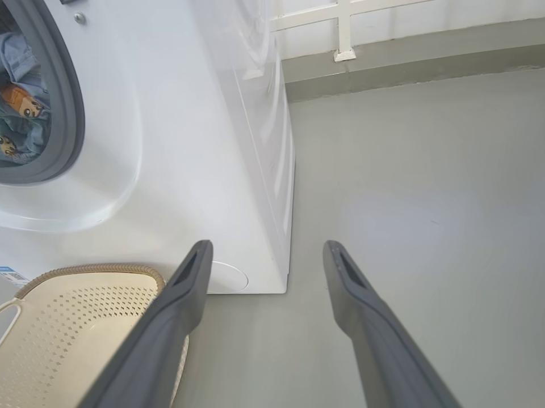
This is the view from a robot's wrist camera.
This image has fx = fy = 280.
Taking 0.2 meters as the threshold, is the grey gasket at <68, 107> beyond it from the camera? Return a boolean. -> True
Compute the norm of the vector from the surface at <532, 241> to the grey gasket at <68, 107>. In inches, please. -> Roughly 24.2 inches
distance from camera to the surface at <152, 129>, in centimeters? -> Roughly 23.9 centimeters
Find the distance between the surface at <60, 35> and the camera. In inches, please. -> Roughly 8.2 inches
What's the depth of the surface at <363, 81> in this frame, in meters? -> Roughly 0.848 meters
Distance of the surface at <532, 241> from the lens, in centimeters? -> Roughly 41.1 centimeters
